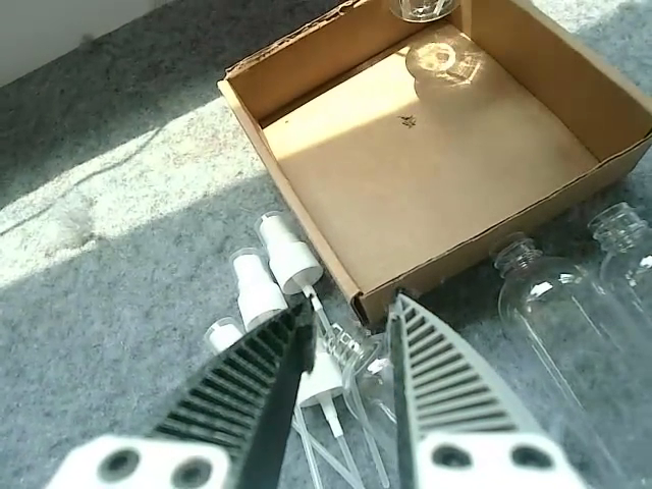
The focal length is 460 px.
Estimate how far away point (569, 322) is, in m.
0.203
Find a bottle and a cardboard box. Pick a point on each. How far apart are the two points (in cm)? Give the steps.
Bottle: at (572, 321), depth ≈ 20.3 cm
Cardboard box: at (415, 143), depth ≈ 25.7 cm
Difference across the image ≈ 10.7 cm
Depth difference = 25.7 − 20.3 = 5.4 cm
Total distance = √(difference across the image² + depth difference²) = √(10.7² + 5.4²) = 12.0 cm
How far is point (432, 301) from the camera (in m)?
0.219
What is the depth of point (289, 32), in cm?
31.6
